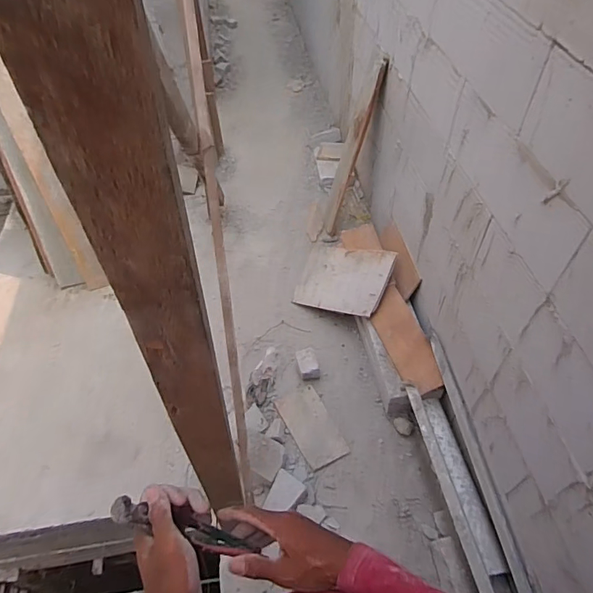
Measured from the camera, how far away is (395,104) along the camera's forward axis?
1.728 meters

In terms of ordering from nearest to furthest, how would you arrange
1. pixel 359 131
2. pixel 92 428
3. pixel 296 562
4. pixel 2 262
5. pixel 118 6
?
pixel 118 6
pixel 296 562
pixel 92 428
pixel 359 131
pixel 2 262

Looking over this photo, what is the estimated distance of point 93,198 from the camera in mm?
291

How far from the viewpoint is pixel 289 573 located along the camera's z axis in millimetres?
488

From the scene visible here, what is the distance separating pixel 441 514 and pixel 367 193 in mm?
1620

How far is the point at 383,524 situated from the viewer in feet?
4.804

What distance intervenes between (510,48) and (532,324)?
61.9 cm

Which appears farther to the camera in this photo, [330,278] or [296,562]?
[330,278]

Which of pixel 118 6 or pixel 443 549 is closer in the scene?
pixel 118 6

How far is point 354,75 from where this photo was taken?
2.314 m

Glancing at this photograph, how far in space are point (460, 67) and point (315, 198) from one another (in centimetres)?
137.6

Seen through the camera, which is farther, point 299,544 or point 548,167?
point 548,167

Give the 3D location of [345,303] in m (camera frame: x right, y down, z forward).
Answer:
(0.204, 0.029, 1.847)

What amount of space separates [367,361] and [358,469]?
0.439m

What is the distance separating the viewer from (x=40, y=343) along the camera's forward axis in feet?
6.505

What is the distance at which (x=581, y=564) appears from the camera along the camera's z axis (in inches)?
38.36

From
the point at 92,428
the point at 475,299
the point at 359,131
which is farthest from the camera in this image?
the point at 359,131

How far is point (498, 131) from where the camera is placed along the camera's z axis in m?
1.067

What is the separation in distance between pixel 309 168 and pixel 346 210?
1.328 ft

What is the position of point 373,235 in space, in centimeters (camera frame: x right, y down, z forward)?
(35.7, -28.0, 204.4)

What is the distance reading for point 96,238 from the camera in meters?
0.323

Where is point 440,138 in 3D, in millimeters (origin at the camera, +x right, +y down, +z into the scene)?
(449, -492, 1380)

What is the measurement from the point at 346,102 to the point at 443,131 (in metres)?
1.361
